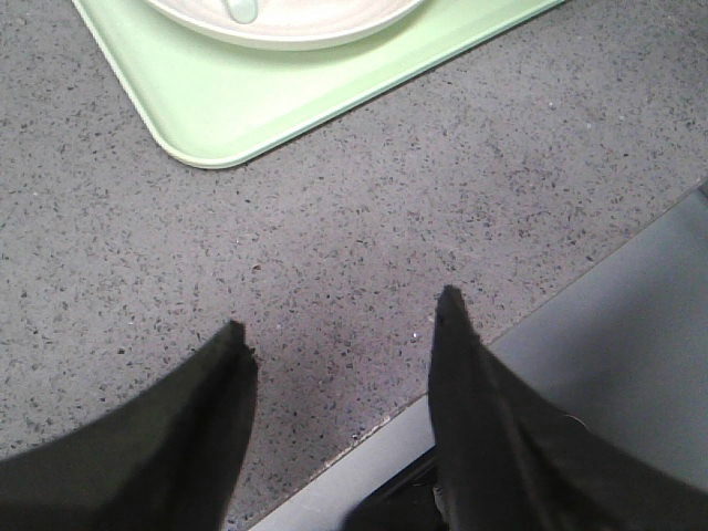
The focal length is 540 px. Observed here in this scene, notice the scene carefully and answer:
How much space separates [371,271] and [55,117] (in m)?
0.192

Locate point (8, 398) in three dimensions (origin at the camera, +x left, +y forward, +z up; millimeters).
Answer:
(156, 245, -71)

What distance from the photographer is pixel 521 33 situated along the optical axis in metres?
0.350

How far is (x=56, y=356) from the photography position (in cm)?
25.4

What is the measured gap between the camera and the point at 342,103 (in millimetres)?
312

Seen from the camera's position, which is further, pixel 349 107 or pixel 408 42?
pixel 408 42

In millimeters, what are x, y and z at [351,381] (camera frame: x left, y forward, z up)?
(2, 261, -67)

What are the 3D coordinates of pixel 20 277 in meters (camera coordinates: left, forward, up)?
(0.162, 0.266, -0.018)

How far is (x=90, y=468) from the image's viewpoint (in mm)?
66

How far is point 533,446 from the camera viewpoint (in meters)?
0.076

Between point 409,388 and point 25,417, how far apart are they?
17.4cm

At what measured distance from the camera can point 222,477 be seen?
9.8 centimetres

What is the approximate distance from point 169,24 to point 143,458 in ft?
1.022

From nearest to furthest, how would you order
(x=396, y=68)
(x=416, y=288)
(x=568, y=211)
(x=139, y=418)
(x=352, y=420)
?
(x=139, y=418) → (x=352, y=420) → (x=416, y=288) → (x=568, y=211) → (x=396, y=68)

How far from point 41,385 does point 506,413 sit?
0.236 meters

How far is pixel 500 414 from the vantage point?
8.6 centimetres

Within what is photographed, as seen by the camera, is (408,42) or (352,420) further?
(408,42)

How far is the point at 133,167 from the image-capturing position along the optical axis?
0.959ft

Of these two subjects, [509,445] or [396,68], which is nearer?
[509,445]

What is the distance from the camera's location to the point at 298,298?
10.77 inches

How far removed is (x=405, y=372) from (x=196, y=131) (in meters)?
0.172

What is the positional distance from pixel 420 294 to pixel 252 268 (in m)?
0.087

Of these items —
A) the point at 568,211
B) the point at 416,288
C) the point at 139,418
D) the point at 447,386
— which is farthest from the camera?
the point at 568,211
